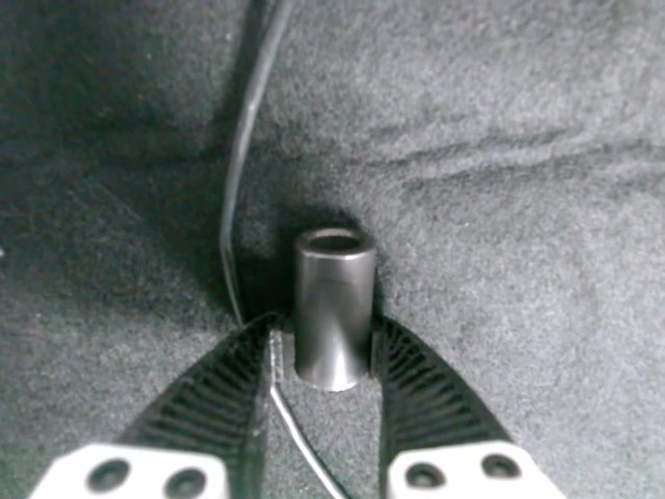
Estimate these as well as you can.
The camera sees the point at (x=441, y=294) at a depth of 153 mm.
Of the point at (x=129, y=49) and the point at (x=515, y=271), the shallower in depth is the point at (x=129, y=49).
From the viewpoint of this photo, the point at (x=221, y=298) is 154 mm away.
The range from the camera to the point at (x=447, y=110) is 135 mm.
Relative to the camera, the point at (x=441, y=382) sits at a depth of 100 mm.
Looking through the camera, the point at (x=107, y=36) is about 129 mm away.
